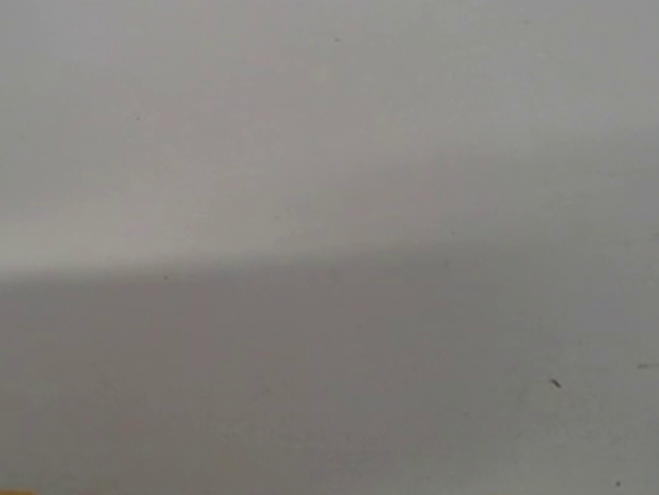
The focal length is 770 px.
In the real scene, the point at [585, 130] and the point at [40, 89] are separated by 19 cm, point to point.
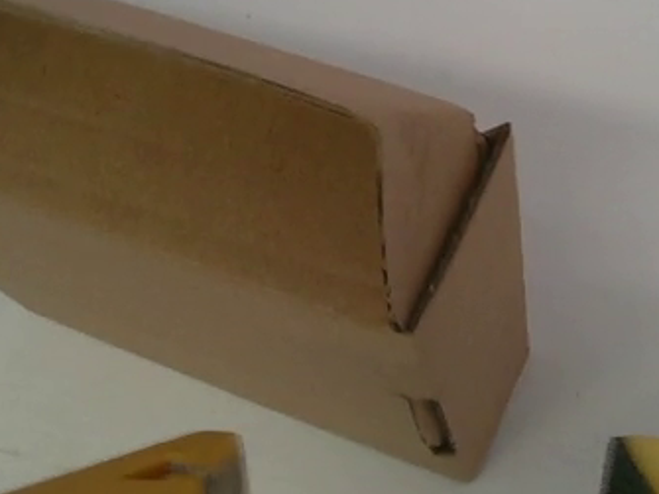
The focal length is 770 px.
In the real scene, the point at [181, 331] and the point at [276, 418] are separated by 6 cm, point to point.
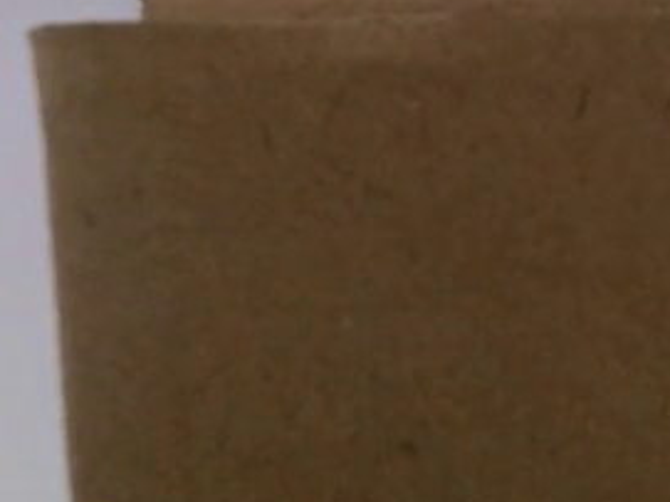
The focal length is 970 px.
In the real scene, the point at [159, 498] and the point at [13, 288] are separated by 75 cm, point to point.
